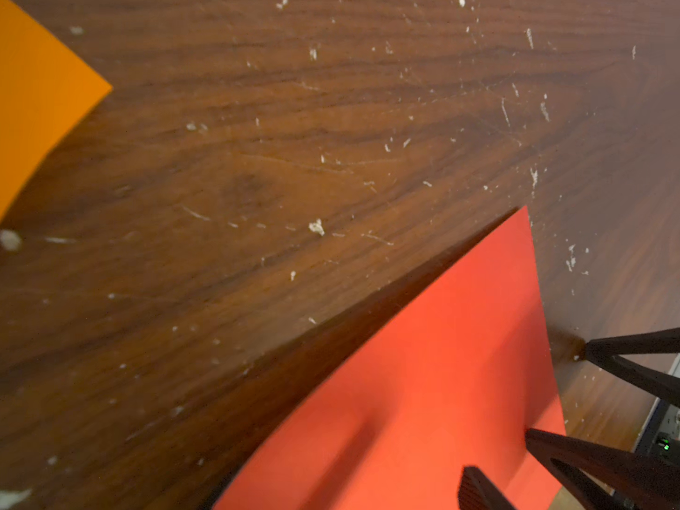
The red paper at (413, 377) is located 5 cm from the end effector's fingertips.
